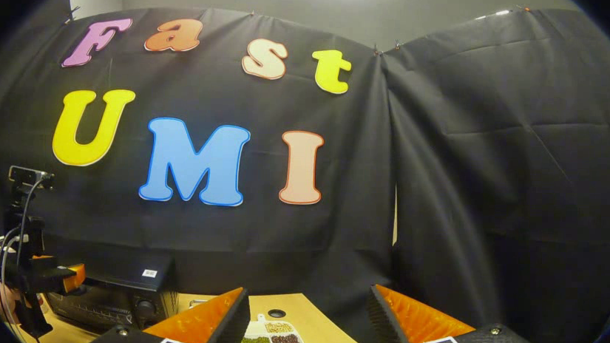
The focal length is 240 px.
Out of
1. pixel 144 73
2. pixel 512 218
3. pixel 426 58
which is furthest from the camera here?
pixel 426 58

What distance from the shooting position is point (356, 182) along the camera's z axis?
0.920 m

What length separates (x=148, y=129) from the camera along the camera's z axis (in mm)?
655

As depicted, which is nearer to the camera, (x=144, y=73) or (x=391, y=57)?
(x=144, y=73)

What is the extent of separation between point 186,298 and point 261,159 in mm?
584

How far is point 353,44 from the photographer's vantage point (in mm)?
1117

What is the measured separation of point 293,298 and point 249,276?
0.171 metres

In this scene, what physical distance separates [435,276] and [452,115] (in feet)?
2.252

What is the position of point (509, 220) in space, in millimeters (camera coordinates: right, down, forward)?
(651, 157, 537)

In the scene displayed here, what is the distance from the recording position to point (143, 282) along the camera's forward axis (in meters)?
0.327

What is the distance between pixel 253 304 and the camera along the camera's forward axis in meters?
0.614

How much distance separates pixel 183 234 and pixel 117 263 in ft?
0.944

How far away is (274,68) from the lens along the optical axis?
2.922ft

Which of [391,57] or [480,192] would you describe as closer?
[480,192]

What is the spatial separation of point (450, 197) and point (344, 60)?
0.867 metres

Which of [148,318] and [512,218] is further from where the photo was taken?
[512,218]

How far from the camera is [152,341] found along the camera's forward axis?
2.19 inches

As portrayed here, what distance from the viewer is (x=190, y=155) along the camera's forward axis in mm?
707

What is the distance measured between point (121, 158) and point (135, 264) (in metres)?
0.409

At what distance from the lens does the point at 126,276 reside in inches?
12.95

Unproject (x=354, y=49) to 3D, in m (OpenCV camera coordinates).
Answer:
(0.260, -0.754, 1.111)

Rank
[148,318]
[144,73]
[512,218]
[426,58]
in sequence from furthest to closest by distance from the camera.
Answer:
1. [426,58]
2. [144,73]
3. [512,218]
4. [148,318]

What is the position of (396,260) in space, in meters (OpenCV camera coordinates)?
(0.382, 0.412, 0.871)
